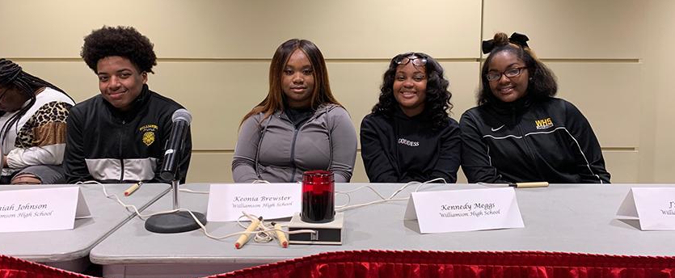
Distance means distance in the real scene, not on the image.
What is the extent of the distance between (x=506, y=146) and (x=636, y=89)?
137 centimetres

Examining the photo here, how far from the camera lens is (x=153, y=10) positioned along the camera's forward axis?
2444mm

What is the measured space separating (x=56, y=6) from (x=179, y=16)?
668 mm

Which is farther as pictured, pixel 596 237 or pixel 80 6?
pixel 80 6

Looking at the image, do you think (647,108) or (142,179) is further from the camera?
(647,108)

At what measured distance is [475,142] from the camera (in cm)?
179

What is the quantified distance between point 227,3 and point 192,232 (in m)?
1.79

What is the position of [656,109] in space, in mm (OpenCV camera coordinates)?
(1850, -171, 2599)

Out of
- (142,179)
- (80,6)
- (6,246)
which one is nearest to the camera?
(6,246)

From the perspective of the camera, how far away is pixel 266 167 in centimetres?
178

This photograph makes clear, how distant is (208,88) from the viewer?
2518 mm

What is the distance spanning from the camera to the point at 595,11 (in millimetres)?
2490

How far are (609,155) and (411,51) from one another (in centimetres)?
133

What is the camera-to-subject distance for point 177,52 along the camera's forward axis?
248cm

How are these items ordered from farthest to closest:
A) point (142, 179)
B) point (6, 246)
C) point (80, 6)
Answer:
point (80, 6) > point (142, 179) > point (6, 246)

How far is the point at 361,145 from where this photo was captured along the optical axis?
1905 mm

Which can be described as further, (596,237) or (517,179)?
(517,179)

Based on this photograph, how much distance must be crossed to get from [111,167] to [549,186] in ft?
5.14

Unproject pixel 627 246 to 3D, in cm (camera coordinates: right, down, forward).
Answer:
(56, 21, 87)

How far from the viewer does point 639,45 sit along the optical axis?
2.53 meters

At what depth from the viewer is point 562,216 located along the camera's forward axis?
1053mm

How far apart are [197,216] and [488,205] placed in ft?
2.14

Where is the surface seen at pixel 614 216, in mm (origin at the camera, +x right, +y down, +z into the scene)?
(653, 182, 1055)
